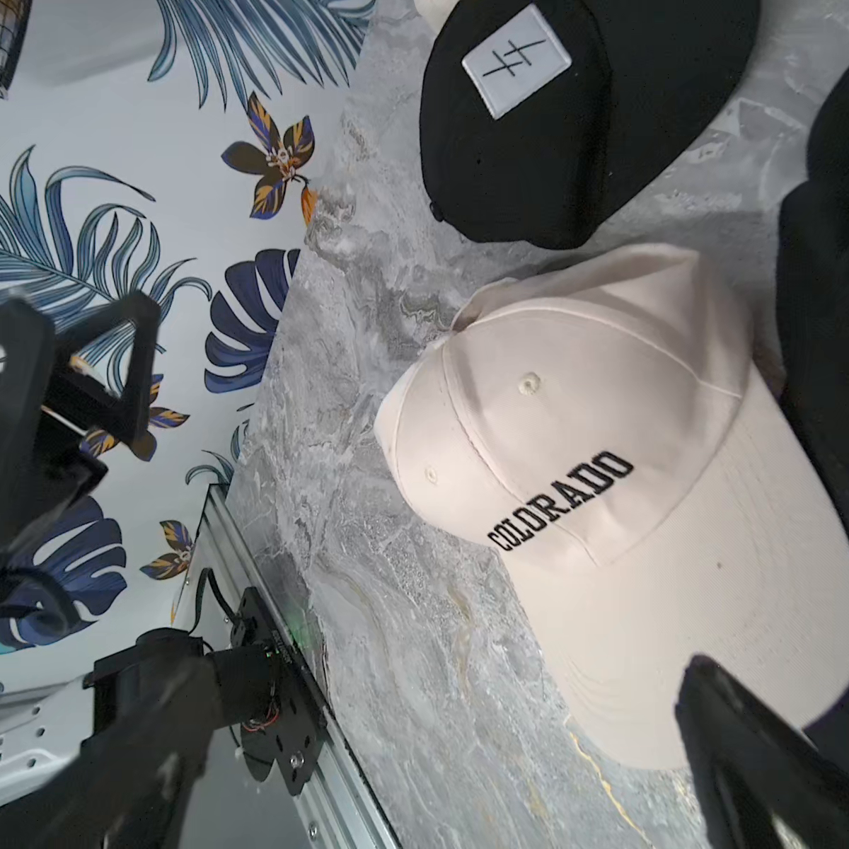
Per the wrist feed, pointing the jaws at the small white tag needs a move up.
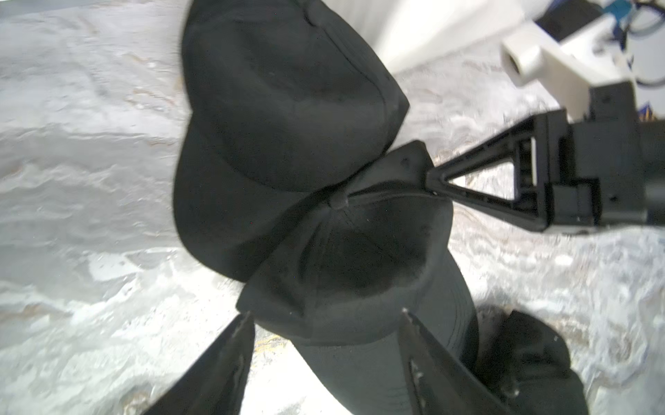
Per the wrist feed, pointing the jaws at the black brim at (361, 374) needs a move down.
